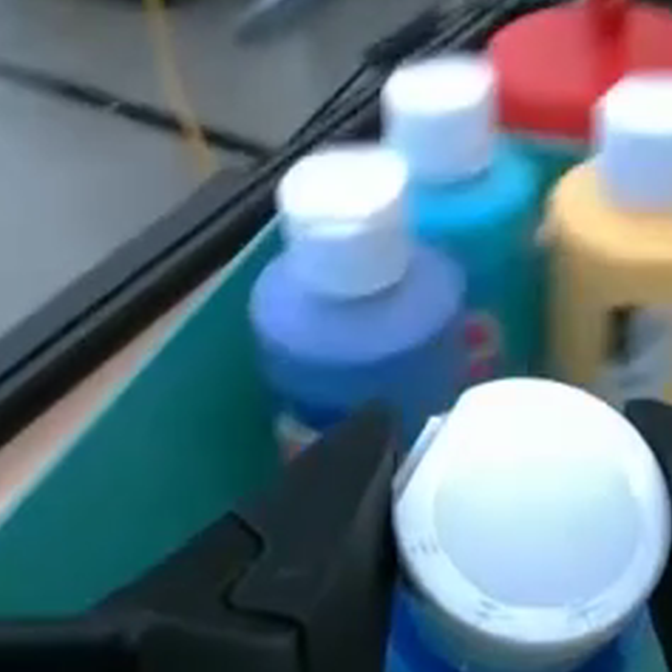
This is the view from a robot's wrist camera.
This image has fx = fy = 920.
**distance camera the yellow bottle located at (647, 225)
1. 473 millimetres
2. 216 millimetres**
2. 216 millimetres

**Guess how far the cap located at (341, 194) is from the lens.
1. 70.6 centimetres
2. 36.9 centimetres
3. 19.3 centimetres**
3. 19.3 centimetres

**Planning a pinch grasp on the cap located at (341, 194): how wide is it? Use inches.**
1.0 inches.

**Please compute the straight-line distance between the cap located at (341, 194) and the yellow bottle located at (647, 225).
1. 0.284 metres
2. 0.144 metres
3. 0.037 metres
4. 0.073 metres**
4. 0.073 metres

